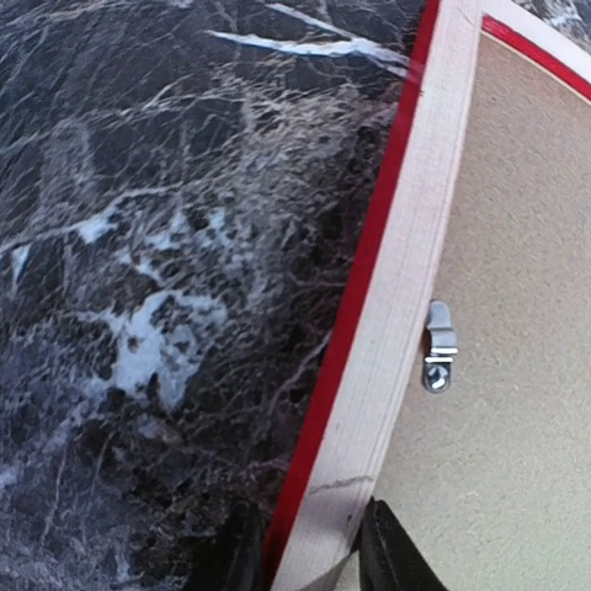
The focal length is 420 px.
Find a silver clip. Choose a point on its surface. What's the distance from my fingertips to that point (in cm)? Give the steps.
Where the fingertips would meet: at (310, 520), depth ≈ 9.2 cm
Silver clip: at (441, 351), depth ≈ 10.1 cm
Forward = object depth - fingertip depth = 10.1 - 9.2 = 0.9 cm
Right of the fingertips ≈ 3.2 cm
Down from the fingertips ≈ -4.0 cm
Distance = √(forward² + right² + down²) = √(0.9² + 3.2² + (-4.0)²) = 5.2 cm
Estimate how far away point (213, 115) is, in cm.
10.7
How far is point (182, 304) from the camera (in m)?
0.102
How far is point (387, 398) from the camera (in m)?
0.087
